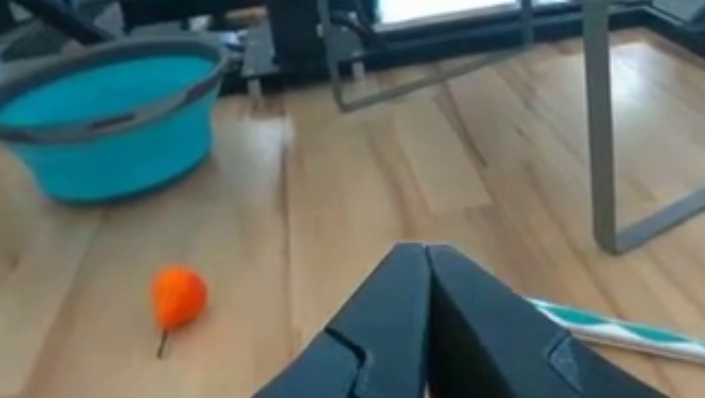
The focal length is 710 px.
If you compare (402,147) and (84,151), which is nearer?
(84,151)

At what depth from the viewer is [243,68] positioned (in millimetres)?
725

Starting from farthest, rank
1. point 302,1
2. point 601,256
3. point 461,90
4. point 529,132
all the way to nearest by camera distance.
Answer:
point 302,1 > point 461,90 > point 529,132 > point 601,256

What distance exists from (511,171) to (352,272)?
0.491ft

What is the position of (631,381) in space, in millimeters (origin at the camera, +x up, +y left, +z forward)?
(-17, -26, 66)

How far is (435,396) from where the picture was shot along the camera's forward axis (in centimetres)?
9.2

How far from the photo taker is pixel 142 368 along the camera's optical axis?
370mm

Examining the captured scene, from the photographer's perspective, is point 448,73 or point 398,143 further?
point 448,73

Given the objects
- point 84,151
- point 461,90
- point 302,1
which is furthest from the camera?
point 302,1

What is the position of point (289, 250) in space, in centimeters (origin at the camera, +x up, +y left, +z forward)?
(-3.2, 4.0, 44.9)

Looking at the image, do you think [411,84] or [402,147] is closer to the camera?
[402,147]

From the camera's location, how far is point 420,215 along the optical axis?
0.46 m

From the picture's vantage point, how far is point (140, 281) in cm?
44.4

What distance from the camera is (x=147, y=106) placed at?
1.604ft

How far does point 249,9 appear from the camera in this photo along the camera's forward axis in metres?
1.07

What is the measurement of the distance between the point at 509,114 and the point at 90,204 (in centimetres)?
34.3

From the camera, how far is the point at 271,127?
0.64 m

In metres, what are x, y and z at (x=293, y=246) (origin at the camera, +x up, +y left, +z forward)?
(-0.029, 0.037, 0.453)

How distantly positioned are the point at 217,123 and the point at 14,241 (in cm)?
21.3

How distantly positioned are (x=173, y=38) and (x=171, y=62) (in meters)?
0.02

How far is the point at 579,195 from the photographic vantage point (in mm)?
456

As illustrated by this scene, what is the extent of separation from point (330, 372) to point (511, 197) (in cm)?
41.4

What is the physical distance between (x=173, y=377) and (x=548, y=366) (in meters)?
0.32
